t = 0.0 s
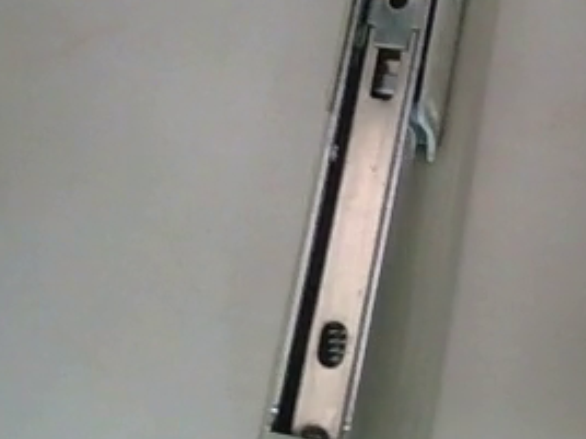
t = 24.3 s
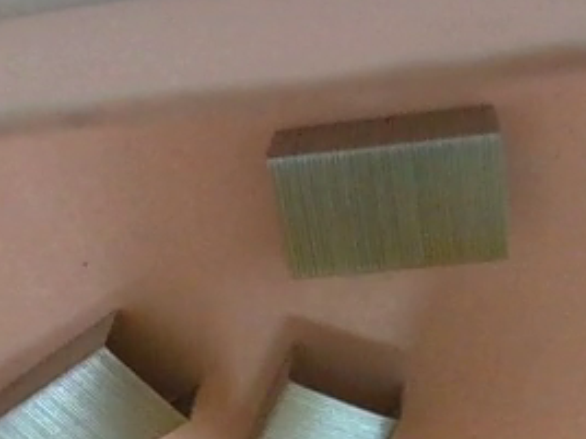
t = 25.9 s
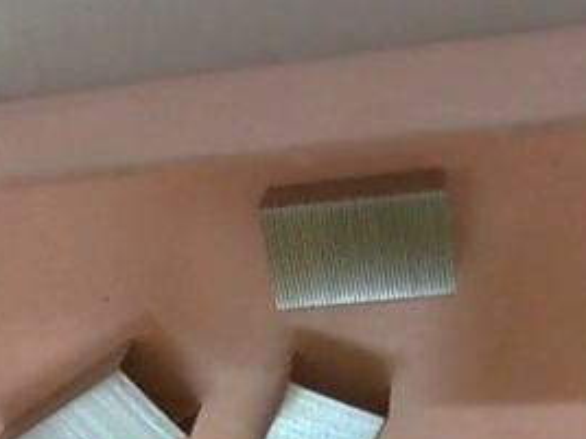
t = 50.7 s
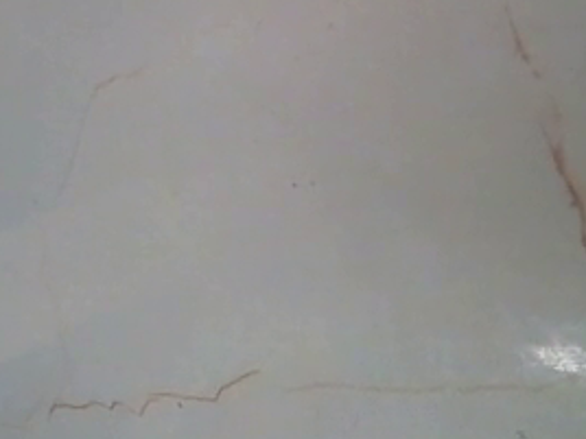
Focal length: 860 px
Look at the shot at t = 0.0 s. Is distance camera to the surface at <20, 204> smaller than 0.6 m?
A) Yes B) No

A) Yes

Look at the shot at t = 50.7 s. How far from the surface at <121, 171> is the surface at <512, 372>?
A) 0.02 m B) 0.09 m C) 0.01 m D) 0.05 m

B) 0.09 m

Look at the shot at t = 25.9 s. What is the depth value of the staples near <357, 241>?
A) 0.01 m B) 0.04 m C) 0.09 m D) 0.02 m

C) 0.09 m

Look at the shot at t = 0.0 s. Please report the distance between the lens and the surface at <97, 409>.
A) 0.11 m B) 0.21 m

B) 0.21 m

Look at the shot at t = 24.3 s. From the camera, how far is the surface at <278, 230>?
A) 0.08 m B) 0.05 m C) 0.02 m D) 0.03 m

A) 0.08 m

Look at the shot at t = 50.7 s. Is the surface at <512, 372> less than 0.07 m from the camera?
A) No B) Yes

A) No

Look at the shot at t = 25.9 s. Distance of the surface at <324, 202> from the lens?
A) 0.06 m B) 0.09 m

B) 0.09 m

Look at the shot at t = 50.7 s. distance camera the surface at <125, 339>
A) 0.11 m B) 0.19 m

B) 0.19 m

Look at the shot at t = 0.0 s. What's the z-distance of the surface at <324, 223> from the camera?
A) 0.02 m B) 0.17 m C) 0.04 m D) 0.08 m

B) 0.17 m

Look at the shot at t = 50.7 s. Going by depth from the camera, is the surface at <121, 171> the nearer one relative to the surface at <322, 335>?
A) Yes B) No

B) No

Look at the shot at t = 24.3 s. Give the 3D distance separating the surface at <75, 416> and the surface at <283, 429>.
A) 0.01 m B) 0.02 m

B) 0.02 m

